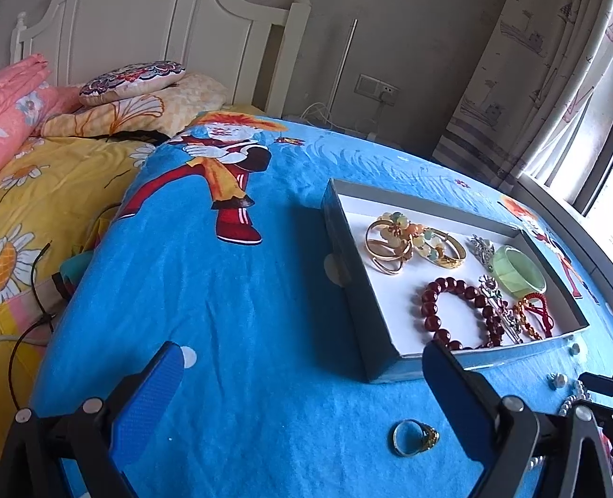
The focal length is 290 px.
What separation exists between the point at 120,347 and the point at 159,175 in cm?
17.9

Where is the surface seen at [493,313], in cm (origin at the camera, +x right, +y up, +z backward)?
(15.2, -5.0, -19.6)

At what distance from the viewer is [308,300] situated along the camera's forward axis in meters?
0.177

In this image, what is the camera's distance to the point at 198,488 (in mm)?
82

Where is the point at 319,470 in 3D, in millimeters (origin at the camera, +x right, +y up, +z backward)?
(6, -98, -101)

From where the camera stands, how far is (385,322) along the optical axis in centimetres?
13.5

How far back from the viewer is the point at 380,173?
0.380 meters

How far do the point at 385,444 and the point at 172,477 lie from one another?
0.101 m

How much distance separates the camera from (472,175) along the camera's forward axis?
87.5cm

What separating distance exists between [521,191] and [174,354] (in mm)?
935

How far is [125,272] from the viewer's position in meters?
0.154

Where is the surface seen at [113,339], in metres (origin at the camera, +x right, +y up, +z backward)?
(-0.100, -0.045, -0.120)

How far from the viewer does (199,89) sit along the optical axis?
0.820 meters

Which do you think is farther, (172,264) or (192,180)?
(192,180)

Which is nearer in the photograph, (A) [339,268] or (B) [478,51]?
(A) [339,268]

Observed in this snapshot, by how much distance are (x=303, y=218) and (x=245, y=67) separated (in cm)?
99.4

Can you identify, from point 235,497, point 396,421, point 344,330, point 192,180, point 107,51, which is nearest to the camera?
point 235,497

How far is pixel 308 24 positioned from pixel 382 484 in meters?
1.224

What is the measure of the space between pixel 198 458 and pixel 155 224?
0.160m

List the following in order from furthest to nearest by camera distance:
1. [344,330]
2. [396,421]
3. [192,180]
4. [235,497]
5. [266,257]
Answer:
[192,180]
[266,257]
[344,330]
[396,421]
[235,497]

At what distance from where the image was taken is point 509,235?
32.2 centimetres

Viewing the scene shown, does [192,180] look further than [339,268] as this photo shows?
Yes

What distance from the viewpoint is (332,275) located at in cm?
20.0
